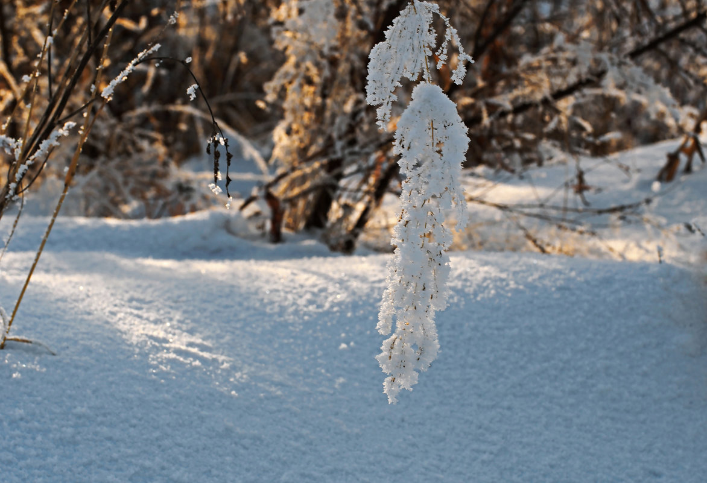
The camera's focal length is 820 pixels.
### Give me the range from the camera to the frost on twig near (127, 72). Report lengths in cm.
68.7 cm

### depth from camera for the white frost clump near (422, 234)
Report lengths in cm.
54.3 cm

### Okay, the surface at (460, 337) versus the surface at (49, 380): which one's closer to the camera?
the surface at (49, 380)

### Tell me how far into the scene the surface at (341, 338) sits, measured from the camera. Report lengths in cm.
87.8 cm

